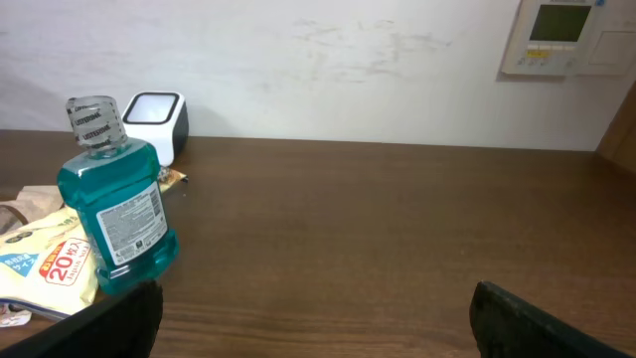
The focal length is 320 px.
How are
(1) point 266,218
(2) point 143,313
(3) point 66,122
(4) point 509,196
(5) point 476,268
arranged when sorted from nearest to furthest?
(2) point 143,313 → (5) point 476,268 → (1) point 266,218 → (4) point 509,196 → (3) point 66,122

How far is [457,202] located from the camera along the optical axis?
0.46m

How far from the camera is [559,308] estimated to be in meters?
0.30

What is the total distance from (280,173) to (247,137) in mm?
164

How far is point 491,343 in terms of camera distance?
8.4cm

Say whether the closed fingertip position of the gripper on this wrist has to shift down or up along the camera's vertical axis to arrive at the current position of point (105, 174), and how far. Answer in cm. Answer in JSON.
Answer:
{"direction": "up", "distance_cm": 3.8}

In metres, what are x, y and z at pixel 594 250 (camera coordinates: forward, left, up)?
(0.382, -0.335, -0.086)

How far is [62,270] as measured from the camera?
27.4 centimetres

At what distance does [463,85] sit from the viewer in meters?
0.59

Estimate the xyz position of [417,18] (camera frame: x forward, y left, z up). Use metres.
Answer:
(0.532, -0.170, 0.265)

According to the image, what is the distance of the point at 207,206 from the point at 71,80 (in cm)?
40.5

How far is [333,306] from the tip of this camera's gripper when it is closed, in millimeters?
220

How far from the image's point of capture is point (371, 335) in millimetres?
273

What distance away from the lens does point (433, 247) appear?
0.38 m

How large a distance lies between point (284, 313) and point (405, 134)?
0.46 meters

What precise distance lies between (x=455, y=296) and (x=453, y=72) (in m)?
0.42

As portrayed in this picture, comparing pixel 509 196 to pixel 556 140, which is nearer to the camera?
pixel 509 196

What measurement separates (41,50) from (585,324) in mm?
851

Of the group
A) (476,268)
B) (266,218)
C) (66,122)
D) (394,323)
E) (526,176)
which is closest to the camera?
(394,323)

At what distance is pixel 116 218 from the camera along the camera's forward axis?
0.26 meters

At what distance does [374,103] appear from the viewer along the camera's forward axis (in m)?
0.61

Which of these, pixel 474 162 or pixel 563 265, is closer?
pixel 563 265

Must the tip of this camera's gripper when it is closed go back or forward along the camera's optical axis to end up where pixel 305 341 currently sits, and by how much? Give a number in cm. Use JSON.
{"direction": "forward", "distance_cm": 17.1}

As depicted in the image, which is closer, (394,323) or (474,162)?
(394,323)

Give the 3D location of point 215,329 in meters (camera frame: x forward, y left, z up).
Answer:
(0.273, 0.085, -0.129)

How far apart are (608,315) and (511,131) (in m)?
0.42

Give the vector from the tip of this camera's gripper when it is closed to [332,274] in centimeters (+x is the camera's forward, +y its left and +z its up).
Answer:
(23.7, -1.8, -6.5)
